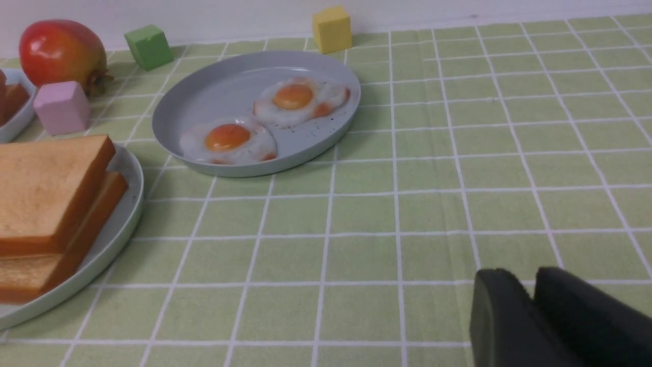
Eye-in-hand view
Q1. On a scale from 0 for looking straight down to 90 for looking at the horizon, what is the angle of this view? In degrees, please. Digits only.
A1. 49

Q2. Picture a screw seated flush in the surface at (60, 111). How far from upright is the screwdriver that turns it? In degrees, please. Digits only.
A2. 88

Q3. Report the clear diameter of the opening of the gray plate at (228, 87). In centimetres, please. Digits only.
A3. 18

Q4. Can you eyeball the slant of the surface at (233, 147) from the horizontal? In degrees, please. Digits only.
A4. 8

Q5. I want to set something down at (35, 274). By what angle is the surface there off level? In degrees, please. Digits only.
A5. 9

